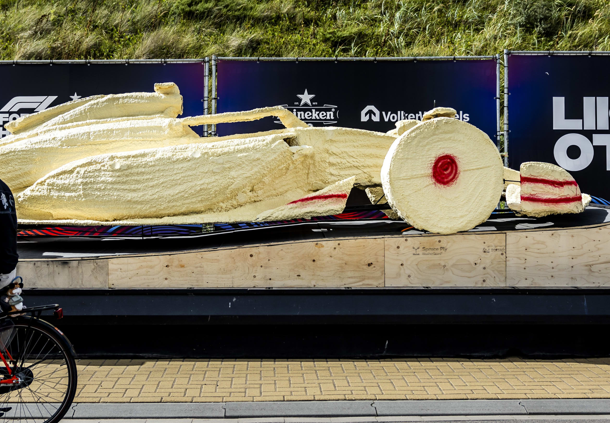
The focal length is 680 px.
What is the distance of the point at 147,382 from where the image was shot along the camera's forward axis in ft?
14.9

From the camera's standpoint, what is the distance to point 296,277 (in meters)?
5.18

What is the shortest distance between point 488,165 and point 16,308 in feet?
11.6

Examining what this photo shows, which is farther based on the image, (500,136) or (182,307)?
(500,136)

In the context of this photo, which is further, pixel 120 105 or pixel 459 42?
pixel 459 42

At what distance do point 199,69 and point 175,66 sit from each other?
0.28m

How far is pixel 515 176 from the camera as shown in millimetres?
5716

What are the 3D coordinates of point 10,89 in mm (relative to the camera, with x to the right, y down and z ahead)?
(-3392, -1394, 7535)

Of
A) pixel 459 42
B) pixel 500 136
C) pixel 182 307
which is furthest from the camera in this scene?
pixel 459 42

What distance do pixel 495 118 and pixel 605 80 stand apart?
4.11 ft

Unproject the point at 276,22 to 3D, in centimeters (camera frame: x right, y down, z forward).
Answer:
(-63, -423, 1497)

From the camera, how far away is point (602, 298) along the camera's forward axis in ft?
17.1

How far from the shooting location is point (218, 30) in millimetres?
14684

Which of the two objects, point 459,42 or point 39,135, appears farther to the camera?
point 459,42

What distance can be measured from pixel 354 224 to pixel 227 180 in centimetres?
164

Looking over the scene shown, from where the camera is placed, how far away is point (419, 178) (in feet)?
17.0

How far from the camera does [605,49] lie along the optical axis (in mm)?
13054

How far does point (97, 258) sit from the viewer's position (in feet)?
16.5

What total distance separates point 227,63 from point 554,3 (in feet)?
33.9

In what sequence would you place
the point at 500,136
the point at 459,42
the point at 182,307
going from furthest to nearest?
the point at 459,42 → the point at 500,136 → the point at 182,307

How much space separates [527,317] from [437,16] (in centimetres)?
1148

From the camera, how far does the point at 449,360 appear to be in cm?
519

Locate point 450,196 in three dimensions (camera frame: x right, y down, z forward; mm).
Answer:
(1094, -121, 5249)
